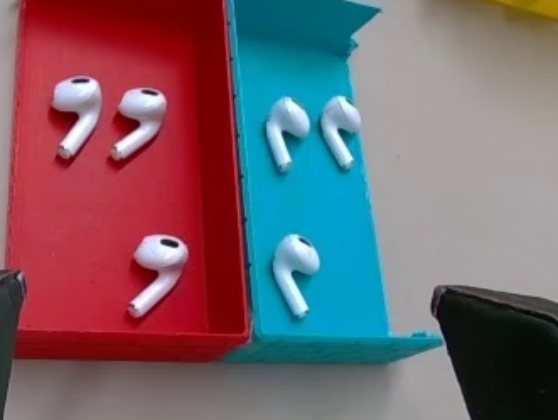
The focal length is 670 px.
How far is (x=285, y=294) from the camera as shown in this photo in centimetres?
24.1

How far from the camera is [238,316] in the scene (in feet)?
0.679

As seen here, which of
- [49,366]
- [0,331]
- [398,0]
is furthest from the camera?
[398,0]

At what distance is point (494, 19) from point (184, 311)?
0.247 m

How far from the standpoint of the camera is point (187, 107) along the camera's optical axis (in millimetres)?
260

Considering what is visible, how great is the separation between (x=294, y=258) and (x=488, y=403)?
152 millimetres

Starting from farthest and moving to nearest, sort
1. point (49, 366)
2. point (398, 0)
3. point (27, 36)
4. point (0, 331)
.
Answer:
1. point (398, 0)
2. point (27, 36)
3. point (49, 366)
4. point (0, 331)

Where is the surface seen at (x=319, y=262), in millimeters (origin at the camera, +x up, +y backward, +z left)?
(-20, -251, -15)

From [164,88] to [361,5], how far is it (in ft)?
0.295

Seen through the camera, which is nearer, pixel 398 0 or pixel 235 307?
pixel 235 307

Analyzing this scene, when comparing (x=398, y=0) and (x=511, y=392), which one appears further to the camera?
(x=398, y=0)

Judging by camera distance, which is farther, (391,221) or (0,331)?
(391,221)

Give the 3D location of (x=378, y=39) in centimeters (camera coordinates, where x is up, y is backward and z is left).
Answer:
(8.0, -32.8, -4.6)

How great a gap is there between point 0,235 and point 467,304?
0.164 metres

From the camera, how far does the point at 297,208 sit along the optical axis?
0.263 m

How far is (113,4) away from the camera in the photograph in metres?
0.258

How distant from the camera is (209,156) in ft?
0.801

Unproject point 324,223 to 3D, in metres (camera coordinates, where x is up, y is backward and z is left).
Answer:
(-0.006, -0.265, -0.017)

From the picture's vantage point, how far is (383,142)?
0.300 metres

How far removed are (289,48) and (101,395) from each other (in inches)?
6.68

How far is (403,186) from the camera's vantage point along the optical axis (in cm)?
29.5

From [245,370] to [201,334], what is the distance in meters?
0.042

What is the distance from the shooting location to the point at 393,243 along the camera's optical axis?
279 millimetres
